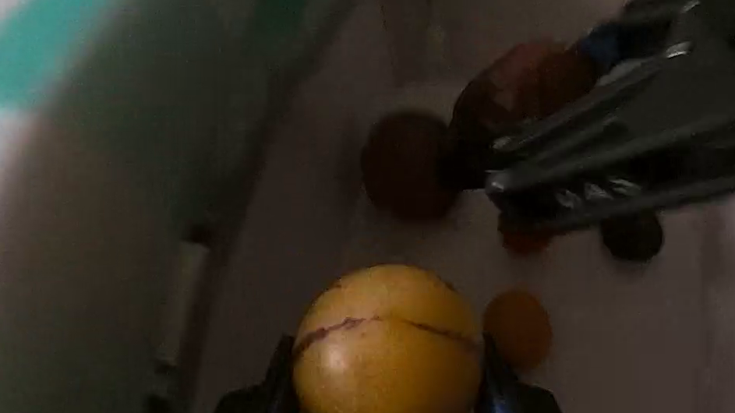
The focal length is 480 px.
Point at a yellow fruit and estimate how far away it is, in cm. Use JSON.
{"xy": [389, 347], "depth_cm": 8.9}
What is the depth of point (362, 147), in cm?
32.6
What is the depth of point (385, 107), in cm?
35.5
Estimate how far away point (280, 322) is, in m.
0.253
